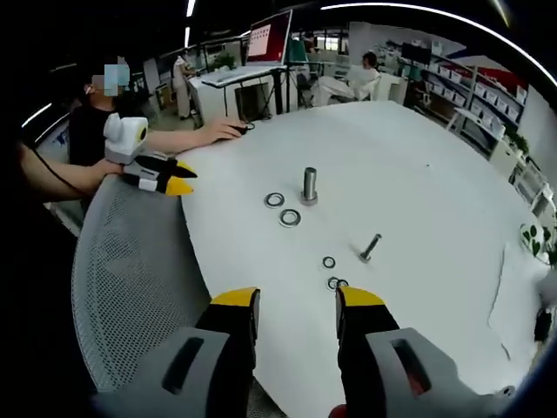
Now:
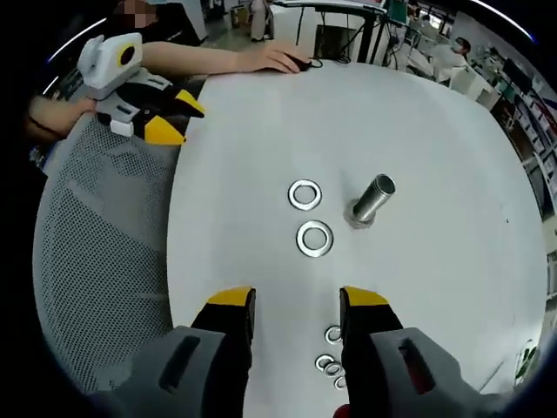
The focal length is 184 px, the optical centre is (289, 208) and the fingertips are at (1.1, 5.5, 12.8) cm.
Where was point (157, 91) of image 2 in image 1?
[162, 161]
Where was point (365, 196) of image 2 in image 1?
[305, 183]
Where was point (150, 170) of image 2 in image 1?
[165, 214]
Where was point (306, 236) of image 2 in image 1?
[284, 218]
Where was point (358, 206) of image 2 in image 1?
[304, 192]
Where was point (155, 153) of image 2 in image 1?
[168, 202]
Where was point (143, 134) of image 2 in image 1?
[164, 189]
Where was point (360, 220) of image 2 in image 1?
[310, 199]
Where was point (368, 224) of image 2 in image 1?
[315, 199]
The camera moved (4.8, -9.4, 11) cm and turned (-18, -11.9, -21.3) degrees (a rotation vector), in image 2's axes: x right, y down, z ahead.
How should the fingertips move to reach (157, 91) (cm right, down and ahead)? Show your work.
Same point in image 1: (162, 161)
Lens distortion: too large to triangulate
Depth by eye: about 14.8 cm
Right of the camera: about -16.2 cm
Down from the camera: about -14.5 cm
Offset = (right, down, depth) - fingertips = (-16.2, -14.5, 14.8) - (1.1, 5.5, 12.8) = (-17.3, -20.0, 2.0) cm
Between the fingers? no
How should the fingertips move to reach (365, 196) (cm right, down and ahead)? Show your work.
Same point in image 1: (305, 183)
Lens distortion: small
With the camera's turn undone = (305, 183) rotated by (18, 11.9, 21.3) degrees = (369, 135)
Disparity in y = 135 - 196 = -61 px
Pixels from centre = 135 - 208 = -73 px
Depth = (focal length * move down - pixels from centre * move ahead) / disparity = (184 * (-9.4) - (-73) * 11) / (-61) = (-1729.6 - (-803)) / (-61) = -926.6 / (-61) = 15.2 cm
Right of the camera: about 6.7 cm
Down from the camera: about -1.1 cm
Offset = (right, down, depth) - fingertips = (6.7, -1.1, 15.2) - (1.1, 5.5, 12.8) = (5.6, -6.6, 2.4) cm
Between the fingers? no
